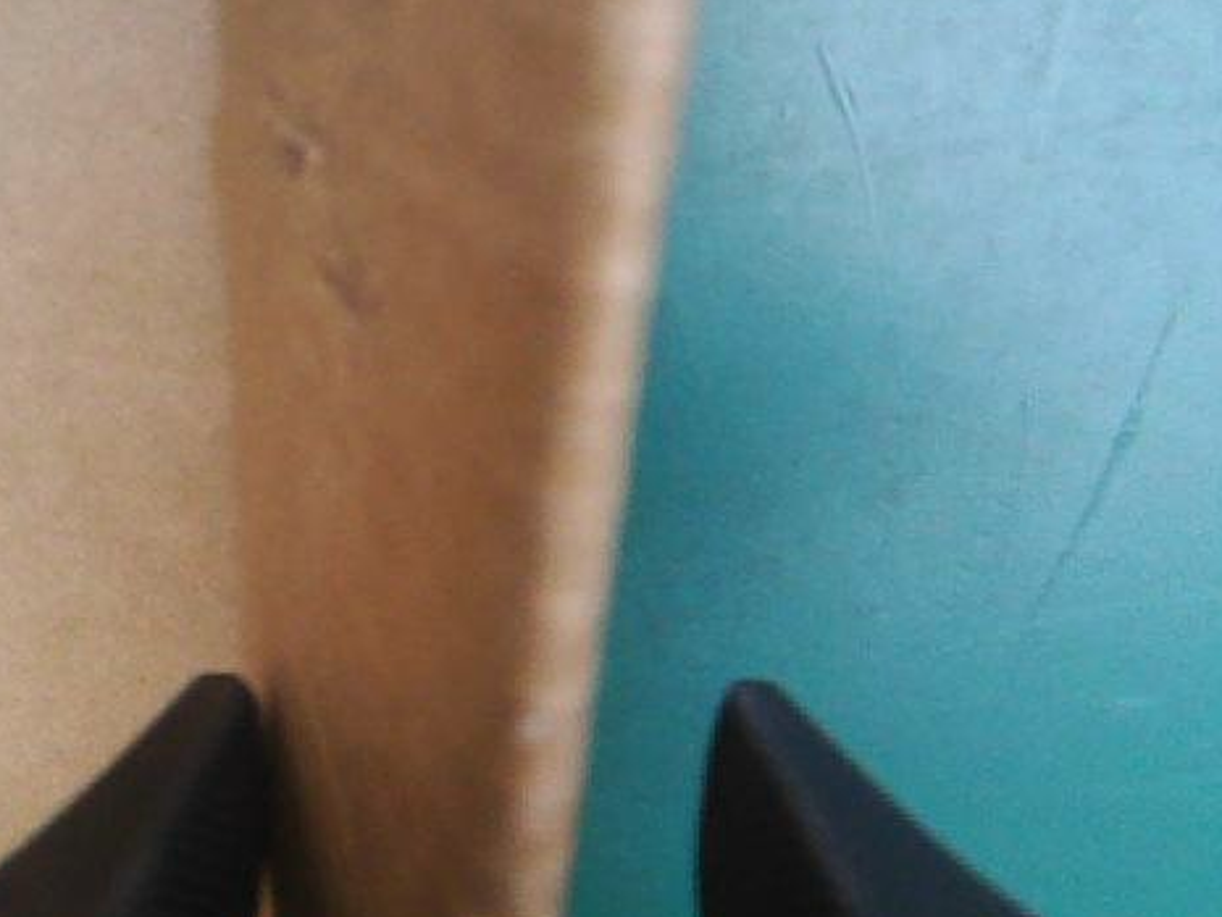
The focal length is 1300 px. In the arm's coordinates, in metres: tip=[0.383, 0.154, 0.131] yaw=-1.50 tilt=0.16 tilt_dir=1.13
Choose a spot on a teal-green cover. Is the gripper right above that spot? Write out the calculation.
Teal-green cover: pixel (973, 490)
Spot straight below the gripper: (527, 586)
Offset right in the image ≈ 0.053 m
Offset up in the image ≈ 0.015 m
Image right, in the arm's axes = (cos(yaw), sin(yaw)) = (cos(-1.50), sin(-1.50)) = (0.071, -0.997)
Image up, in the arm's axes = (-sin(yaw), cos(yaw)) = (0.997, 0.071)
Move = offset right * image right + offset up * image up = 0.053 * (0.071, -0.997) + 0.015 * (0.997, 0.071) = (0.019, -0.052) m
New position = tip + move = (0.383, 0.154) + (0.019, -0.052) = (0.402, 0.102) m
Distance to move = sqrt(0.019^2 + (-0.052)^2) = 0.055 m
Lined up (within 0.02 m)? 0.055 >= 0.02, so no
